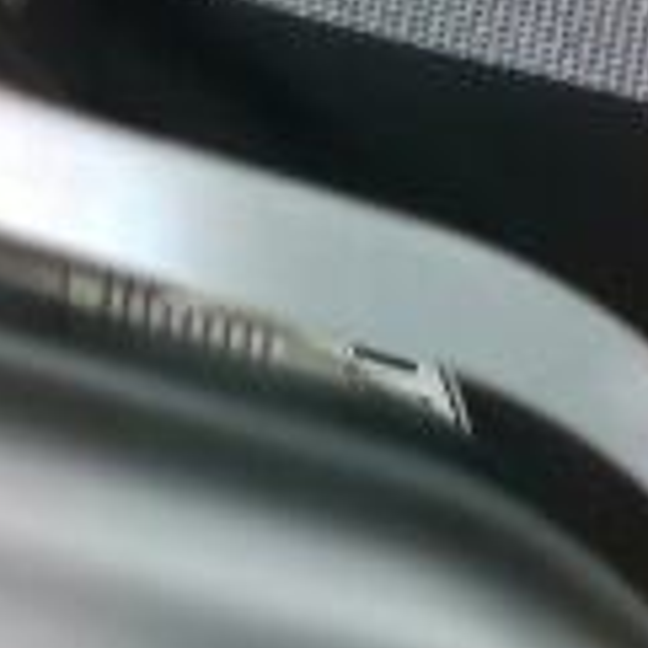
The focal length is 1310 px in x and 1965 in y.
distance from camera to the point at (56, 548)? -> About 8.5 cm.
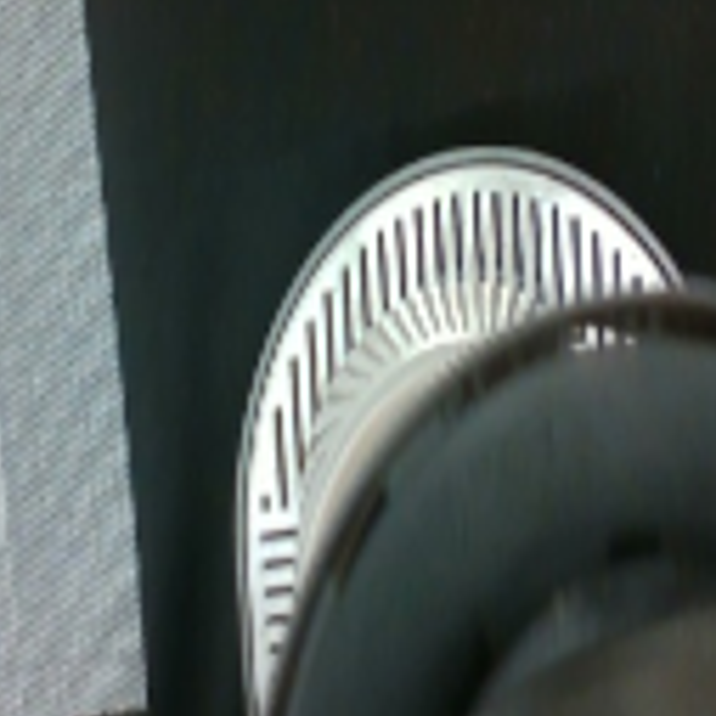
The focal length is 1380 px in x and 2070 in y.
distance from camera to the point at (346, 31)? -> About 43.0 cm.
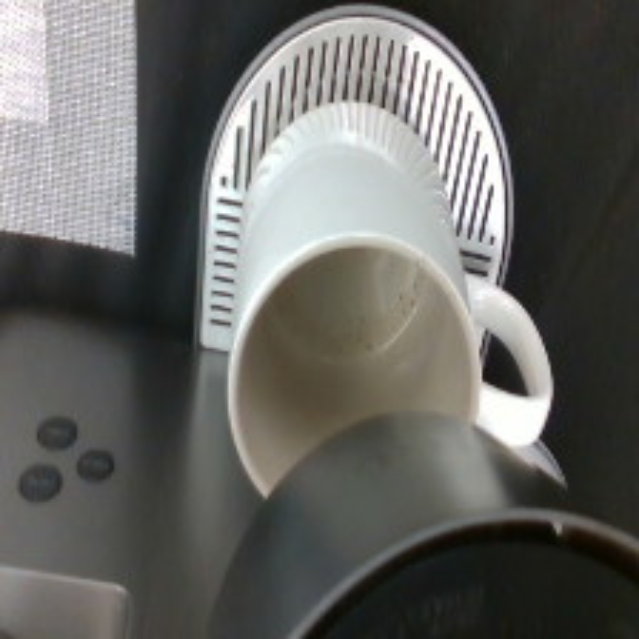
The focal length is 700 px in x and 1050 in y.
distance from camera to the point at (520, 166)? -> About 35.0 cm.
